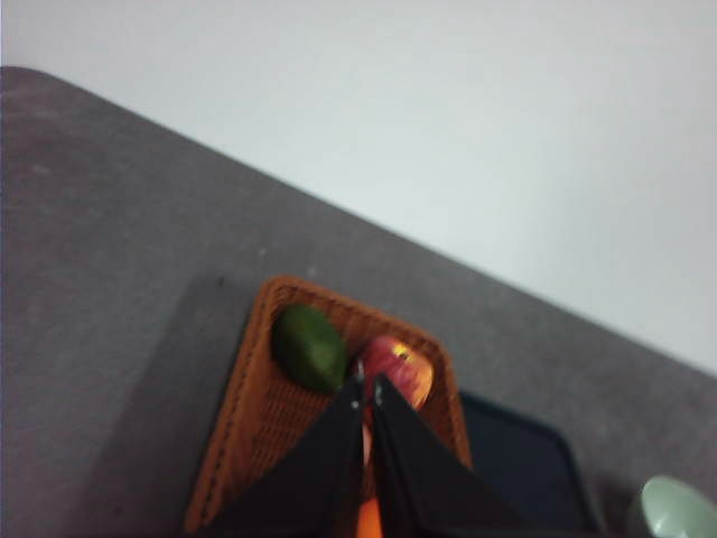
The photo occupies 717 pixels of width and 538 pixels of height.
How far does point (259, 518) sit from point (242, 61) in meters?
0.683

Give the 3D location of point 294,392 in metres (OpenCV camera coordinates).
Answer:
(-0.069, 0.108, 0.443)

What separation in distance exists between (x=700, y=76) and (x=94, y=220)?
0.757 metres

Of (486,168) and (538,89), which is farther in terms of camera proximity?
(486,168)

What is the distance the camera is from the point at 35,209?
0.475 meters

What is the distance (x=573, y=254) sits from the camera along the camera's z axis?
83.5 cm

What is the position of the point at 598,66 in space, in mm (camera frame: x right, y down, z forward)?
(295, -263, 669)

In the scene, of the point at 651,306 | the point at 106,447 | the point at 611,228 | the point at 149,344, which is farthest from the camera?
the point at 651,306

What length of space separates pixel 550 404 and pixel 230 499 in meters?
0.453

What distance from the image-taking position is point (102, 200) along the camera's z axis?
532 millimetres

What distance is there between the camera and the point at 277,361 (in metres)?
0.453

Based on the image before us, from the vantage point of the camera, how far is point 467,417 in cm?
53.7

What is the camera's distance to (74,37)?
0.647 m

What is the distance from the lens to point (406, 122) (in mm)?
710

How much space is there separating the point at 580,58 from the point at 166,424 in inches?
25.21

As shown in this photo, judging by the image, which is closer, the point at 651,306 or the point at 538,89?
the point at 538,89

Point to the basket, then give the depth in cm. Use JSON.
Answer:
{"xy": [253, 410], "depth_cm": 38.0}

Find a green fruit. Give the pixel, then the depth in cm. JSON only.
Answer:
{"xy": [312, 346], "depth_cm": 42.5}

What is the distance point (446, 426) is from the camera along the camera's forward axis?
1.414 ft
